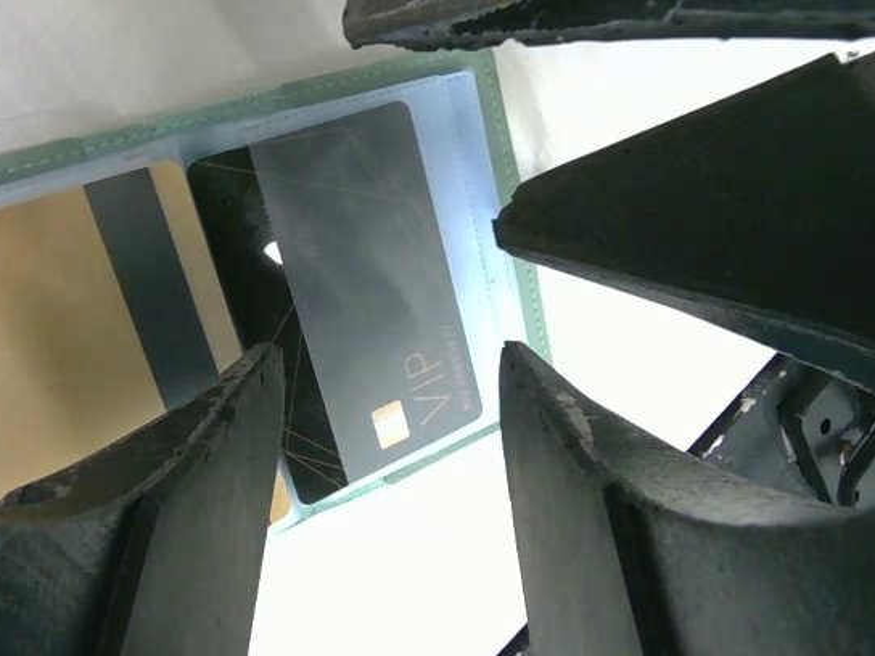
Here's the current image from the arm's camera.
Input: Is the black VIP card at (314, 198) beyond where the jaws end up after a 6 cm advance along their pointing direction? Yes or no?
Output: No
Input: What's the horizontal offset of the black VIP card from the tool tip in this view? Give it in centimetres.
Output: Left 1.7 cm
